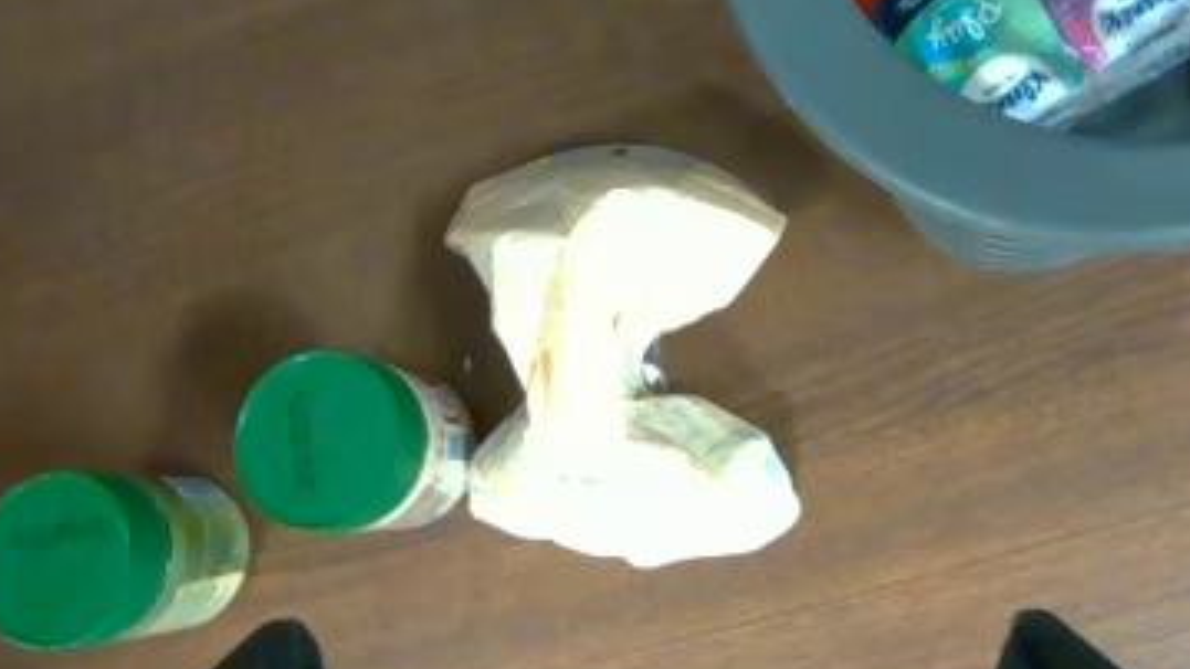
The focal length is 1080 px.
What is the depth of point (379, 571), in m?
0.466
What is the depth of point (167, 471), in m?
0.490
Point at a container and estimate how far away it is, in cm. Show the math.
Pixel: (111, 551)
Edges: (111, 475), (111, 640)
Apparent span = 640 - 475 = 165 px
Actual span: about 6.1 cm
Distance from the camera = focal length * actual span / apparent span = 1080 * 6.1 / 165 = 39.9 cm
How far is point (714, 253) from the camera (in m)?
0.422
